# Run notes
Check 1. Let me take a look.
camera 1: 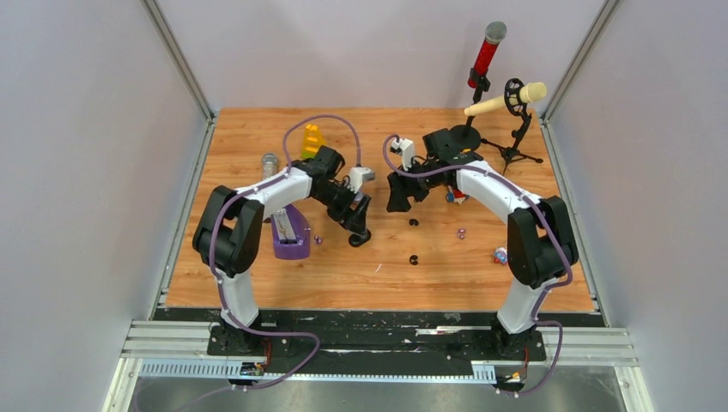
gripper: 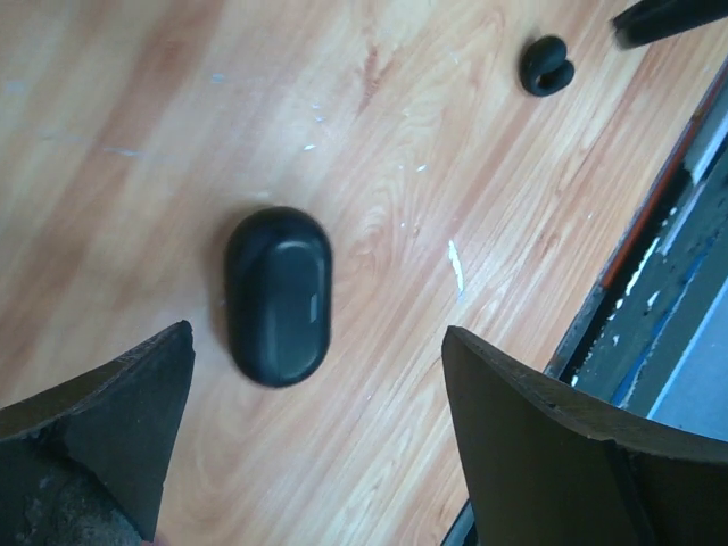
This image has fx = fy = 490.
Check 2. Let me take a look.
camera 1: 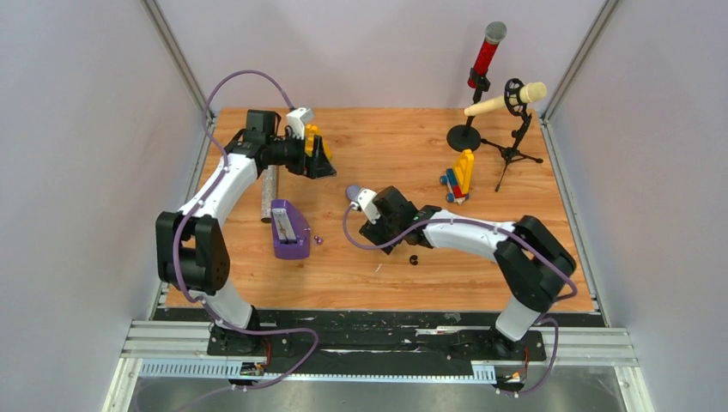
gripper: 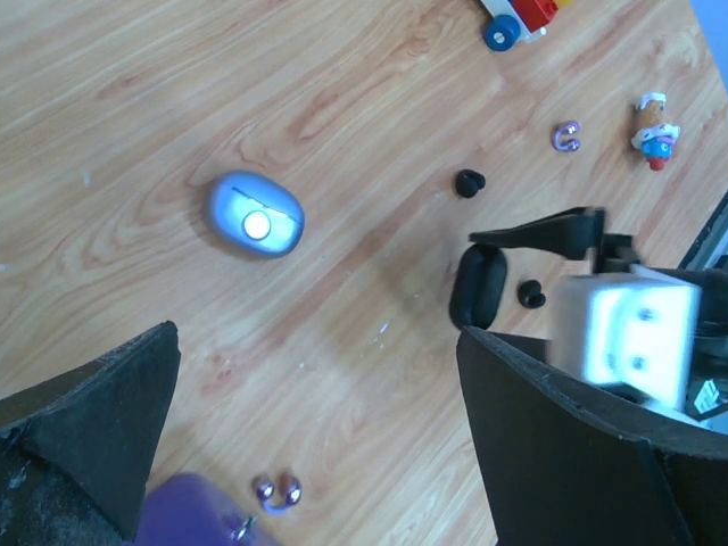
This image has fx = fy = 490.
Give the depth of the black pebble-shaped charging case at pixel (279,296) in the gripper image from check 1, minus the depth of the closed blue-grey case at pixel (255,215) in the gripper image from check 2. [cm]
-12.7
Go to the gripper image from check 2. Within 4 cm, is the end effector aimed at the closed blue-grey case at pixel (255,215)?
no
